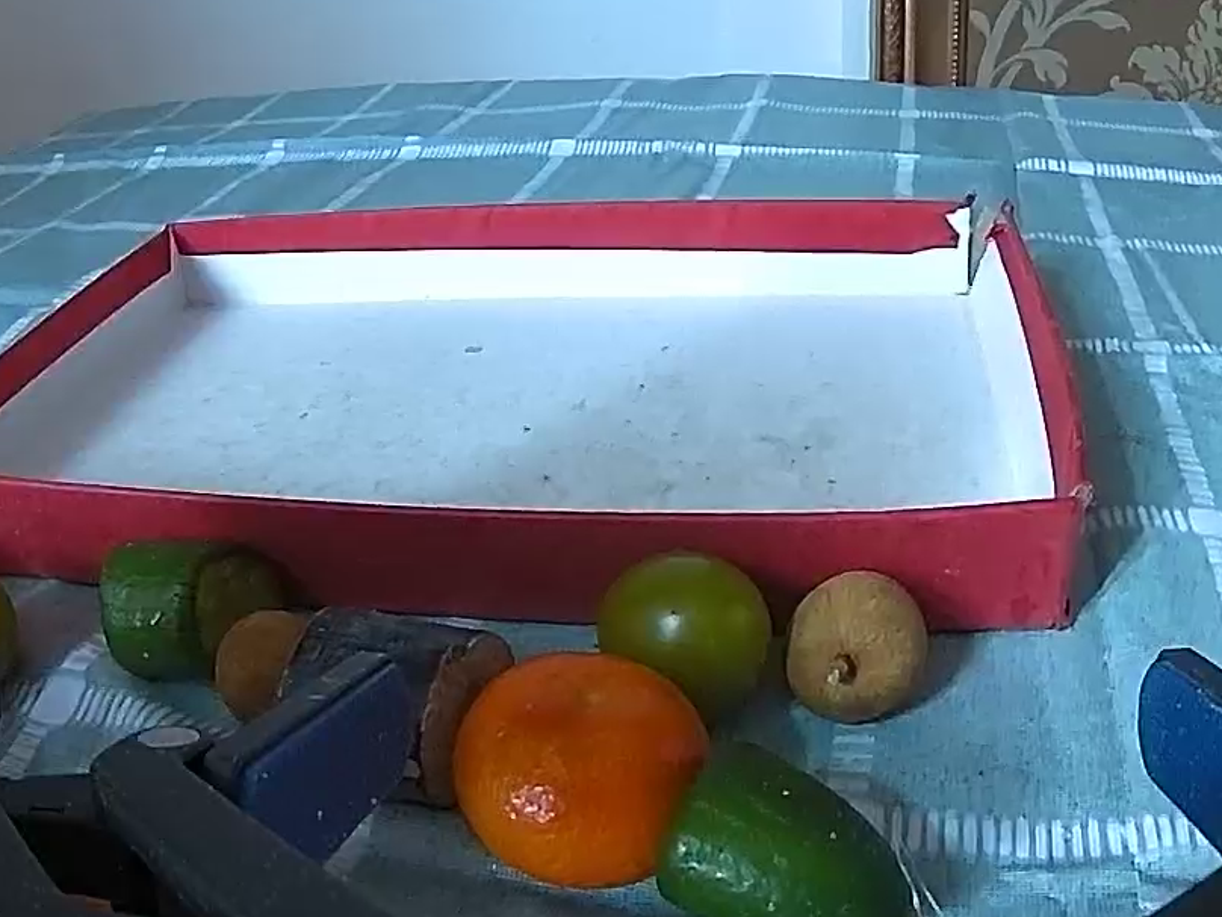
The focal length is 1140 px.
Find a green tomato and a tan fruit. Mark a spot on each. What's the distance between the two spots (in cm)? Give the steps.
Green tomato: at (691, 618), depth ~ 20.7 cm
Tan fruit: at (859, 639), depth ~ 21.3 cm
Gap across the image ~ 3.2 cm
Depth gap = 21.3 - 20.7 = 0.6 cm
Distance = sqrt(gap across the image**2 + depth gap**2) = sqrt(3.2**2 + 0.6**2) = 3.3 cm
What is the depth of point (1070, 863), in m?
0.187
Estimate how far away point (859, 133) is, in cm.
60.6
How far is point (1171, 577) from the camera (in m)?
0.261
